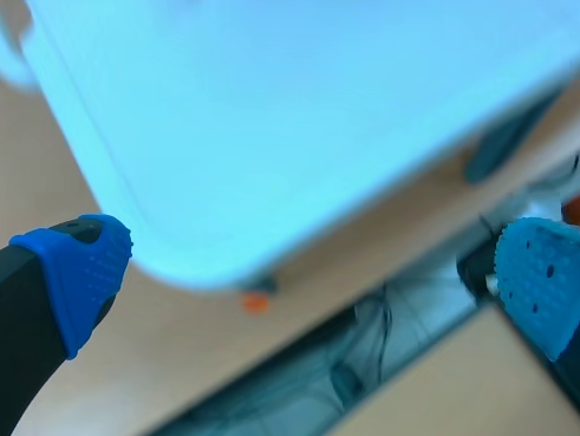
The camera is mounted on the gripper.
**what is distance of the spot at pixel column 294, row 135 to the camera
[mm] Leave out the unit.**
268

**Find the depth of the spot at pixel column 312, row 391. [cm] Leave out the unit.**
110.5

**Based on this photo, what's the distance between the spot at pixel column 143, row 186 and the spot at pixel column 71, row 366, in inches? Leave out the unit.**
12.1

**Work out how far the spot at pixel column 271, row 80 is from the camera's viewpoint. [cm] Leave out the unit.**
27.9

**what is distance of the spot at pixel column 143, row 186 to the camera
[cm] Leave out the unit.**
27.3

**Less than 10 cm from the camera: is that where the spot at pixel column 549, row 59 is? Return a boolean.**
false

